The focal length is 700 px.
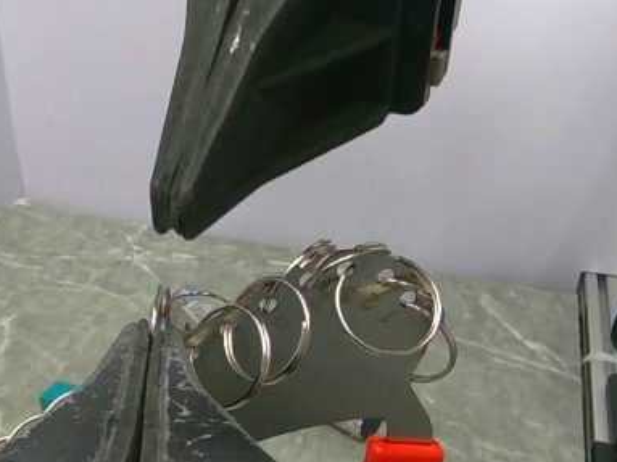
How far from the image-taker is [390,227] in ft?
2.656

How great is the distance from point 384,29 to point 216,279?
1.901ft

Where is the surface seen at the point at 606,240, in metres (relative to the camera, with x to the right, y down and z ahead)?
(0.291, 0.011, 0.755)

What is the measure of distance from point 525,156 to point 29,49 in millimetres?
597

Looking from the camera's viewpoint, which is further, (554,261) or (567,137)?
(554,261)

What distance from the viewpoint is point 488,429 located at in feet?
1.807

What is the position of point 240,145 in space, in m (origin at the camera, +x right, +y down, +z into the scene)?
(-0.015, -0.019, 0.153)

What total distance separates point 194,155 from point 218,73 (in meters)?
0.019

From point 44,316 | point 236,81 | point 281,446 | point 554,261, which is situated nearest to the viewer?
point 236,81

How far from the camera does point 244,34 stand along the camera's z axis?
0.488ft

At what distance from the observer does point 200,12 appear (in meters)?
0.154

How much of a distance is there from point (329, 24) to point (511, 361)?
1.688 ft

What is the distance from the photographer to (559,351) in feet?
2.136

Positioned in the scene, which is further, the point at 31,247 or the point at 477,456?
the point at 31,247

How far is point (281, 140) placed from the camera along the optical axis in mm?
169

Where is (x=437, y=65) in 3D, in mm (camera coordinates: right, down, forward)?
(33, -45, 198)

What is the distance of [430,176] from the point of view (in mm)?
773

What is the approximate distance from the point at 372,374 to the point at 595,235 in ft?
2.158

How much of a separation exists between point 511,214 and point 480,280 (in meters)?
0.075

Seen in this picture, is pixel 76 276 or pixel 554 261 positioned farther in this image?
pixel 554 261

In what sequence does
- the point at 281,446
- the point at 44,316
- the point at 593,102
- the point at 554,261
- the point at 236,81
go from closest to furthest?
the point at 236,81 → the point at 281,446 → the point at 44,316 → the point at 593,102 → the point at 554,261

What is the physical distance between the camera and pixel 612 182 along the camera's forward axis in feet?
2.398

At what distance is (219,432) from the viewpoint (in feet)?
0.289
